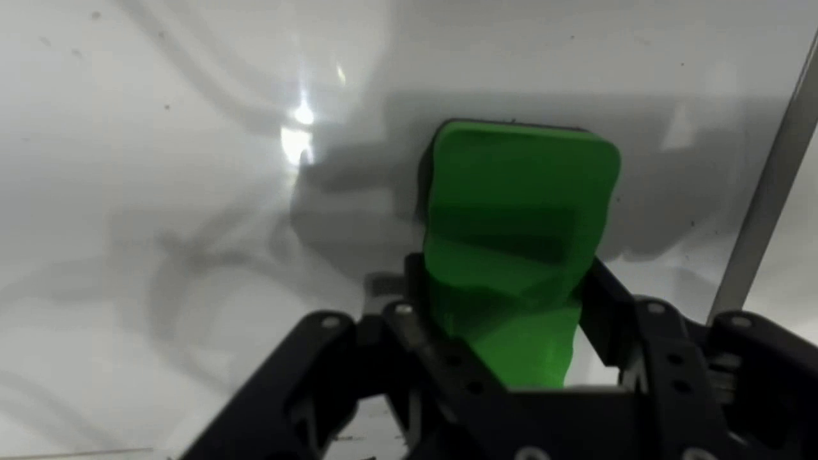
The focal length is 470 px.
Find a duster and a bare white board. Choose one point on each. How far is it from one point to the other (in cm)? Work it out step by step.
Duster: pixel (521, 179), depth ~ 13.9 cm
Bare white board: pixel (192, 160), depth ~ 14.7 cm
Gap in the image plane ~ 10.1 cm
Depth gap = 14.7 - 13.9 = 0.8 cm
Straight-line distance = sqrt(gap in the image plane**2 + depth gap**2) = sqrt(10.1**2 + 0.8**2) = 10.1 cm
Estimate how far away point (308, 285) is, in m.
0.17
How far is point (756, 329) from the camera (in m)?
0.11
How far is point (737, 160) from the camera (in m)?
0.17
